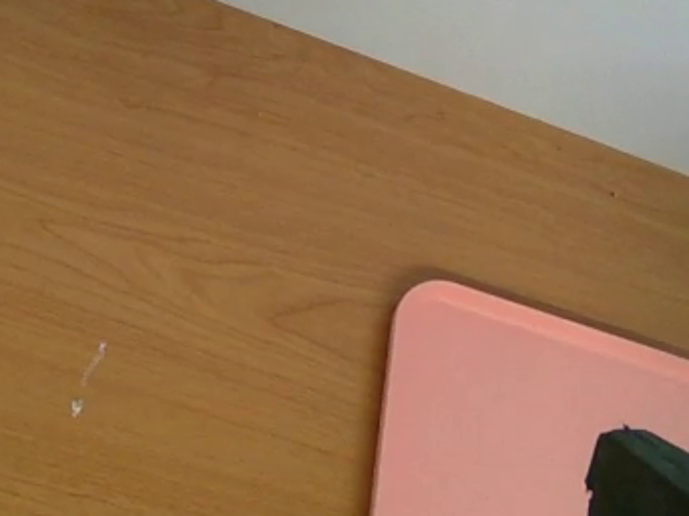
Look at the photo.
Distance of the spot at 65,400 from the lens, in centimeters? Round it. 37 cm.
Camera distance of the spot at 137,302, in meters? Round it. 0.41 m.
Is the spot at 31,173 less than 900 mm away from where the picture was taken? Yes.
